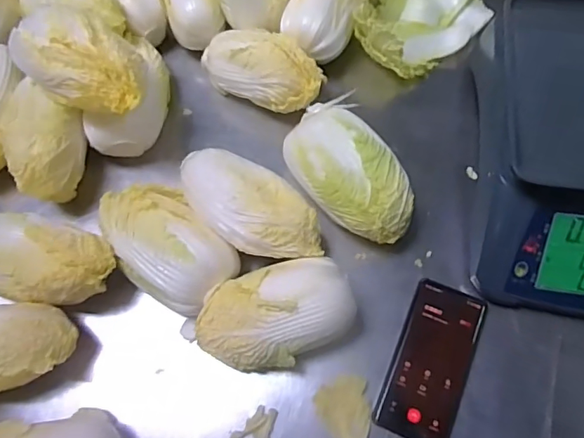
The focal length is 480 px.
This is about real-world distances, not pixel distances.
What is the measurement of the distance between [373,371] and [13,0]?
0.687m

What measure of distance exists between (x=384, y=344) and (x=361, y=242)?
12.3 cm

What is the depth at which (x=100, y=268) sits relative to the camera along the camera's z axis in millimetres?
507

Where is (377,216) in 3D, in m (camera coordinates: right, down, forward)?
(0.092, -0.003, 0.520)

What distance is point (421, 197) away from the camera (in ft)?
1.967

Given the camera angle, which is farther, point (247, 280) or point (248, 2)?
point (248, 2)

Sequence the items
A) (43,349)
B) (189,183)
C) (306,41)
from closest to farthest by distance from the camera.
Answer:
(43,349) < (189,183) < (306,41)

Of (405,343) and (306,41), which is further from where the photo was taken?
(306,41)

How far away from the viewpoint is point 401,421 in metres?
0.506

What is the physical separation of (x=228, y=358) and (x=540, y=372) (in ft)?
1.102

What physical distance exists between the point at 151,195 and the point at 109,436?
254 millimetres

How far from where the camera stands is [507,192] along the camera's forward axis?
1.676ft

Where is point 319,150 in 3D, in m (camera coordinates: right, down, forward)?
(0.031, -0.078, 0.546)

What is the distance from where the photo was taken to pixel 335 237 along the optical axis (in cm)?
59.4

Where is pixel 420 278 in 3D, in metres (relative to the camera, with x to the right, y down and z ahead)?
(0.150, 0.070, 0.567)

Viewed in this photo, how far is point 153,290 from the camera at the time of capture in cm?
52.0

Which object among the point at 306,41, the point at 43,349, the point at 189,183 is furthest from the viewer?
the point at 306,41

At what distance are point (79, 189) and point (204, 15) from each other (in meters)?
0.289

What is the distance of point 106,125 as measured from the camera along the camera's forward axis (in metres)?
0.588

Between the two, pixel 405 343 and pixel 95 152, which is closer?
pixel 405 343

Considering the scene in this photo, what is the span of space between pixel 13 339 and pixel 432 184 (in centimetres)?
50.0

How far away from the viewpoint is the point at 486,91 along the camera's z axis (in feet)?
1.937

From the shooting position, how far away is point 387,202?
517 mm
